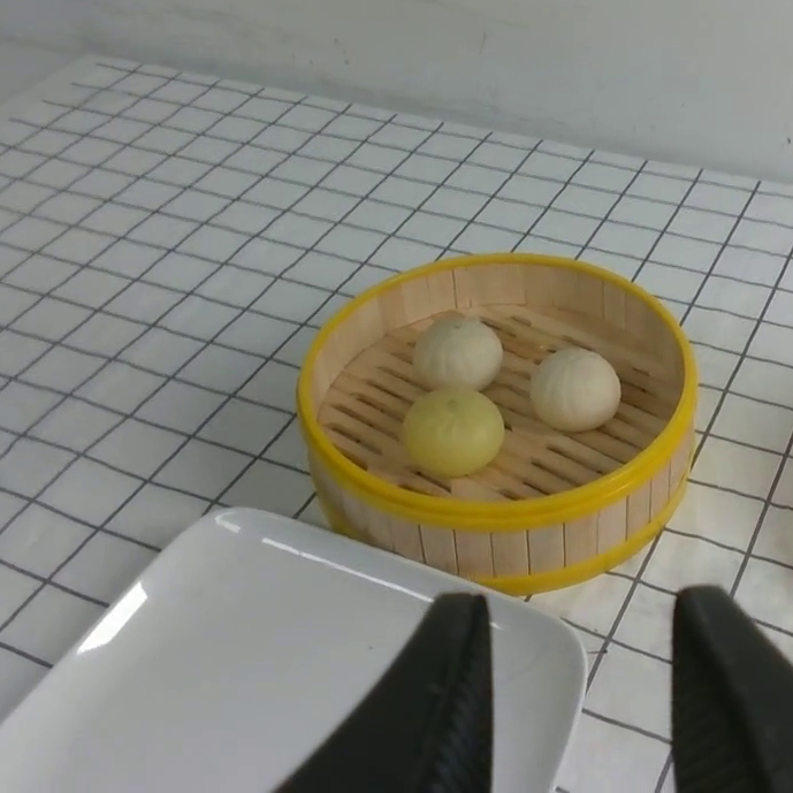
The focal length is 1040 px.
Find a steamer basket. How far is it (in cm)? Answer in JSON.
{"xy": [527, 526], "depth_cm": 50.9}
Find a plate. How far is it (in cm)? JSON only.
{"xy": [245, 641], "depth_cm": 52.3}
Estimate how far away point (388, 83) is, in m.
0.970
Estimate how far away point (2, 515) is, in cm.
60.5
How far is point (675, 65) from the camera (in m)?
0.829
